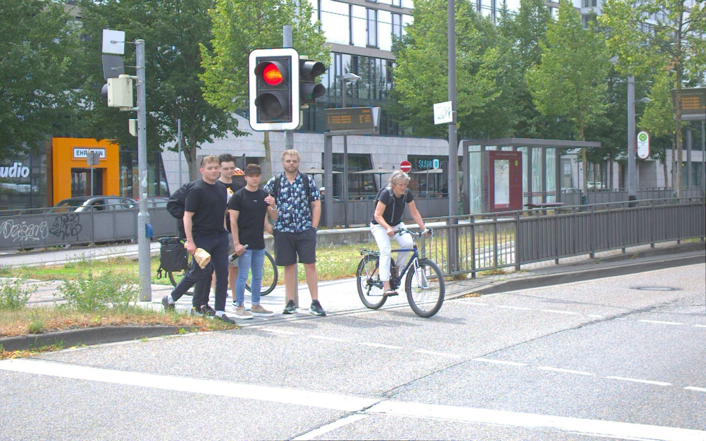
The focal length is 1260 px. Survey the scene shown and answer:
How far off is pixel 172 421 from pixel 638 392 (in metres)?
3.60

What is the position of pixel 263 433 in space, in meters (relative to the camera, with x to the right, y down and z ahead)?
(-0.53, 1.31, 7.62)

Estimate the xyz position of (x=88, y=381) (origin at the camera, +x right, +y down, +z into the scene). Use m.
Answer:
(-1.95, 1.23, 9.37)

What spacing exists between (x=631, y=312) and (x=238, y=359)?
21.2ft

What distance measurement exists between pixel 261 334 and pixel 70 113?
102ft

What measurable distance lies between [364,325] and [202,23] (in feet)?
109

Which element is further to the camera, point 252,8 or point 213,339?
point 252,8

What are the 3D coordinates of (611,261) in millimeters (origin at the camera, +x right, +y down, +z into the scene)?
(4565, 781, 22067)

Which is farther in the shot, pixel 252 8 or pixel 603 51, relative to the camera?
pixel 603 51

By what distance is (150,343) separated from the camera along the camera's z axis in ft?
38.3

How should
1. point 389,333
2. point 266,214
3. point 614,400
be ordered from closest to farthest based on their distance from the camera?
point 614,400 < point 389,333 < point 266,214

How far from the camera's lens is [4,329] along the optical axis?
10901mm

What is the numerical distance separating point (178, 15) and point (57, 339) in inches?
1398

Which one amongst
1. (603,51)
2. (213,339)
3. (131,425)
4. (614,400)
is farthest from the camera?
(603,51)

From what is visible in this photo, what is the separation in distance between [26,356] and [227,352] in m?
1.74

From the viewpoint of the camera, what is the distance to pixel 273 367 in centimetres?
1035

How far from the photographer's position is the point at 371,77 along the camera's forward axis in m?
37.1

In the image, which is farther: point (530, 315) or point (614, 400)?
point (530, 315)

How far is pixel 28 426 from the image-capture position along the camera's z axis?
7.69 m

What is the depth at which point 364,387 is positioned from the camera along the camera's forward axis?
31.3 ft

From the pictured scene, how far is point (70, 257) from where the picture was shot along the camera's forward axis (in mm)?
26032

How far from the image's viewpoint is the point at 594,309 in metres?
15.8

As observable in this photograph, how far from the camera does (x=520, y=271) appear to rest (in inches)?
779
